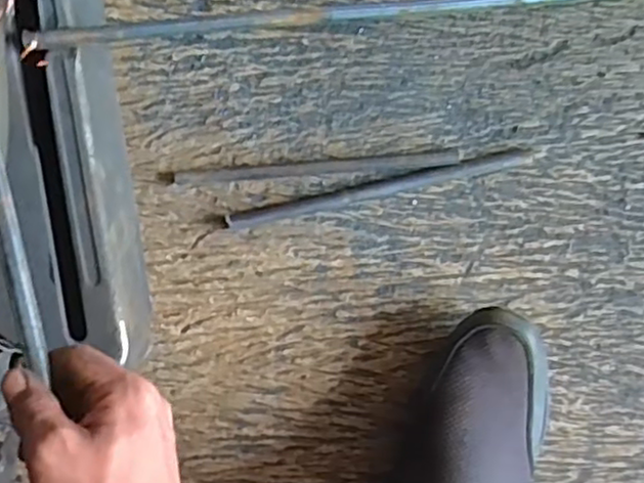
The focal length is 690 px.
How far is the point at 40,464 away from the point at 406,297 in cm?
32.1

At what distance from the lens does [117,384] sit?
0.33m

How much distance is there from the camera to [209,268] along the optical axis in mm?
541

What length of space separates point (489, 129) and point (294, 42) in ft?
0.56

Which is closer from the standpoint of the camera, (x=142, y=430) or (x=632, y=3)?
(x=142, y=430)

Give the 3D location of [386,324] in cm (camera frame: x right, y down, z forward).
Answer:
(5.2, 6.7, 55.0)

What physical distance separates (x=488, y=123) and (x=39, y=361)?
0.38 meters

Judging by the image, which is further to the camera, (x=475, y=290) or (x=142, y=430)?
(x=475, y=290)

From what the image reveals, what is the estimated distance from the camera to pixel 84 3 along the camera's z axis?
1.623ft

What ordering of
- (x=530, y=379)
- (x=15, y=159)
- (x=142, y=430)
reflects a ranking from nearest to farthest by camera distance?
(x=142, y=430) < (x=15, y=159) < (x=530, y=379)

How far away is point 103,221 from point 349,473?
0.28 m

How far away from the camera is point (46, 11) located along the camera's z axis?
1.519 ft

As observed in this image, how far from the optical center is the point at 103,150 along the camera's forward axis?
484mm

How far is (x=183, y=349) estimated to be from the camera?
0.54 m

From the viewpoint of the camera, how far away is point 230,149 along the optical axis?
0.54 metres

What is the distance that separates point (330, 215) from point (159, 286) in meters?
0.15

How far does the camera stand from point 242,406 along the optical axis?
54.4 cm

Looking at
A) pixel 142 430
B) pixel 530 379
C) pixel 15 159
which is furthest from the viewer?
pixel 530 379

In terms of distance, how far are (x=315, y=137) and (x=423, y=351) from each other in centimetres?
19.1

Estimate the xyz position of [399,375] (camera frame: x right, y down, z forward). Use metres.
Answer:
(0.063, 0.108, 0.554)

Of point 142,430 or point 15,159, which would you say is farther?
point 15,159

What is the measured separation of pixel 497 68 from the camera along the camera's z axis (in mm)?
552

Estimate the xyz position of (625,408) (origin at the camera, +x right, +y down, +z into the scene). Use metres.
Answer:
(0.247, 0.136, 0.560)
